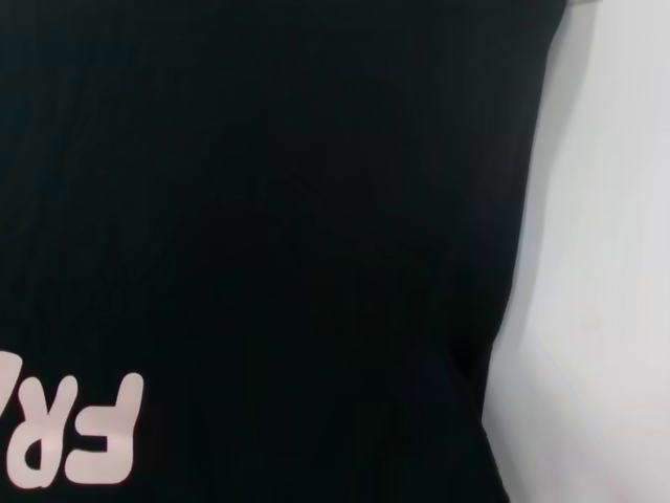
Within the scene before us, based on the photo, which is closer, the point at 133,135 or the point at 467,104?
the point at 467,104

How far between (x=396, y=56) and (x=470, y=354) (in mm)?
151

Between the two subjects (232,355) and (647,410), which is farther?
(232,355)

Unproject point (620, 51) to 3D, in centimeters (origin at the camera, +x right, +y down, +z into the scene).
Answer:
(11.5, -8.3, 26.5)

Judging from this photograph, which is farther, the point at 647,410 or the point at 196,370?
the point at 196,370

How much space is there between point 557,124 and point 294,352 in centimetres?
14.3

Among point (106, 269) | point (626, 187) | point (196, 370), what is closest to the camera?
point (626, 187)

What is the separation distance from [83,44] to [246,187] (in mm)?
174

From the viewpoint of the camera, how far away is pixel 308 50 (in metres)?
0.33

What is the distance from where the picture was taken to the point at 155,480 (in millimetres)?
263

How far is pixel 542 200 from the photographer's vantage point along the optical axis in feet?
0.82

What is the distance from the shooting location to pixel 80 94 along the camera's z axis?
0.38m

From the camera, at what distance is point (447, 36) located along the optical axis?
0.30 m

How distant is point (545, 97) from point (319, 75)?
4.38 inches

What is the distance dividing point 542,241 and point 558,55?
8.7 centimetres

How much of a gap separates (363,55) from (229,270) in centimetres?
12.5

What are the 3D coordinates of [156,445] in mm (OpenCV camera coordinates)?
(-78, 81, 268)

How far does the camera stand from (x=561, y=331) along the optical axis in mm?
229

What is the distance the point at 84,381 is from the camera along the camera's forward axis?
295 millimetres

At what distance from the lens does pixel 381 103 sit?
0.30 m

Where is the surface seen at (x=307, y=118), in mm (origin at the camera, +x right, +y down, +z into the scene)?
(-17, -65, 310)

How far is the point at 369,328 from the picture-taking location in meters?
0.26

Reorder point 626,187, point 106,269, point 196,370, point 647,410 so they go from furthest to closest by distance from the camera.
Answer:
point 106,269 → point 196,370 → point 626,187 → point 647,410
